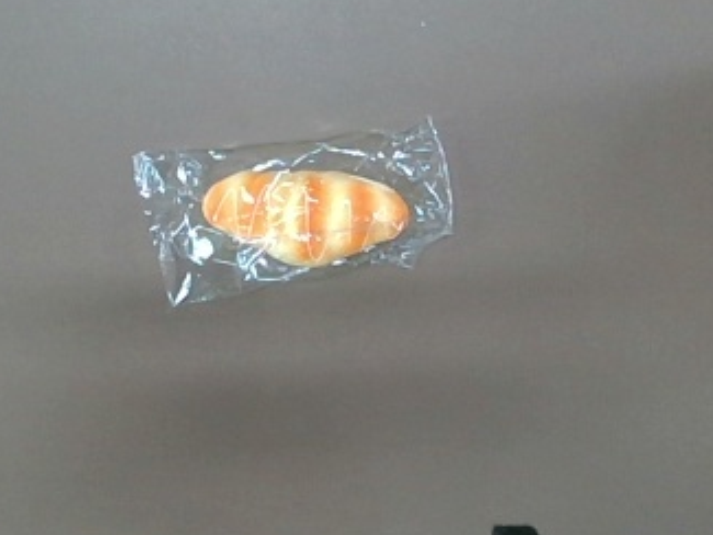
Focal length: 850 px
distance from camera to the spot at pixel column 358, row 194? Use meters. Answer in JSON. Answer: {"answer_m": 0.54}
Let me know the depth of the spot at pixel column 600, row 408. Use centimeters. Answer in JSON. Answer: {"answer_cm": 61}
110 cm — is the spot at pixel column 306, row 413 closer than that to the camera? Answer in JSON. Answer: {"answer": true}
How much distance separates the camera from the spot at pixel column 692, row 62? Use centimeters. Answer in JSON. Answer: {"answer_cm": 56}
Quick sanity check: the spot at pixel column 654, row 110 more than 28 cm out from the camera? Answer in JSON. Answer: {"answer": true}
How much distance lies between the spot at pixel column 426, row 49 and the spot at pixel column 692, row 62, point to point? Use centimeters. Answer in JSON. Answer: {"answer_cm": 17}
